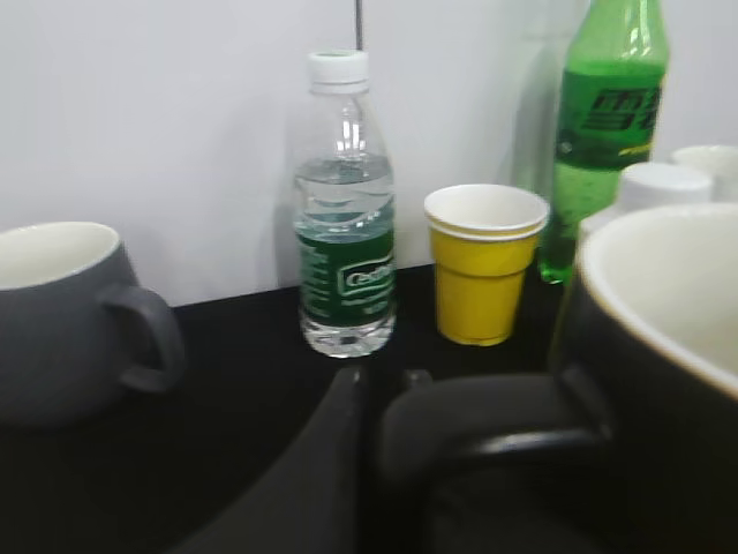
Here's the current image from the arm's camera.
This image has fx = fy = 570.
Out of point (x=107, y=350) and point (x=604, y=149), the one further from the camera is point (x=604, y=149).
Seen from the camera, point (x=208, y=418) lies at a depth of 0.290 m.
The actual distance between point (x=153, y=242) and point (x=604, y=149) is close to 0.293 m.
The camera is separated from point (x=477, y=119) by 0.412 m.
